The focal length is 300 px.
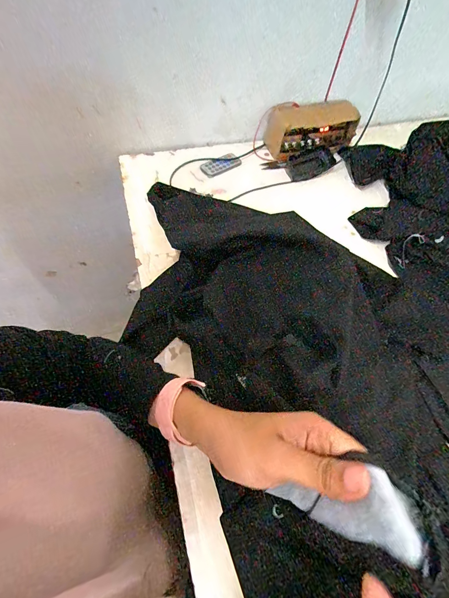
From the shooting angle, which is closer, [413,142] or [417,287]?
[417,287]

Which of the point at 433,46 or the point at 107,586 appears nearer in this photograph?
the point at 107,586

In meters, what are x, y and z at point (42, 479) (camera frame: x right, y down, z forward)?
(-0.105, 0.104, 0.172)

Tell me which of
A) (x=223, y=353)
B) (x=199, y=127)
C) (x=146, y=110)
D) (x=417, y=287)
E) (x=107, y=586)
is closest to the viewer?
(x=107, y=586)

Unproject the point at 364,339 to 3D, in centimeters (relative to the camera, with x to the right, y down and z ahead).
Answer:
(20.3, 5.8, 43.3)

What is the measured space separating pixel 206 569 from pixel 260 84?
71.5 centimetres

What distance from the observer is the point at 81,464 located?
0.670 feet

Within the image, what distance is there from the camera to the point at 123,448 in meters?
0.277

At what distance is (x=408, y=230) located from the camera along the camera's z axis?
0.511 m

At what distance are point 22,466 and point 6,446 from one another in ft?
0.049

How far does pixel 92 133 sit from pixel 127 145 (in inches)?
3.06

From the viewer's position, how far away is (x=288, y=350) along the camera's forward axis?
0.441 m

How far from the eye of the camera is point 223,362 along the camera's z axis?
434 millimetres

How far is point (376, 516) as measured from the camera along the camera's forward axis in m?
0.155

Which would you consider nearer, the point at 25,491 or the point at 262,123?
the point at 25,491

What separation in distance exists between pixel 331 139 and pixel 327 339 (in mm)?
434

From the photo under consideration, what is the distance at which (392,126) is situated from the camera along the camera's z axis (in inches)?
27.75

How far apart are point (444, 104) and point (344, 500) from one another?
0.947m

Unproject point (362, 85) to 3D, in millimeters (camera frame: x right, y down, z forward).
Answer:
(277, -429, 601)

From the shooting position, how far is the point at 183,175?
1.876ft

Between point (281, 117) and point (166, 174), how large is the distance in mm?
260

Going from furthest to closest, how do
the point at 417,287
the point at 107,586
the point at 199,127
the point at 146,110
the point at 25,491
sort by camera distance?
the point at 199,127, the point at 146,110, the point at 417,287, the point at 107,586, the point at 25,491

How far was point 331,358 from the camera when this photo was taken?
433 millimetres
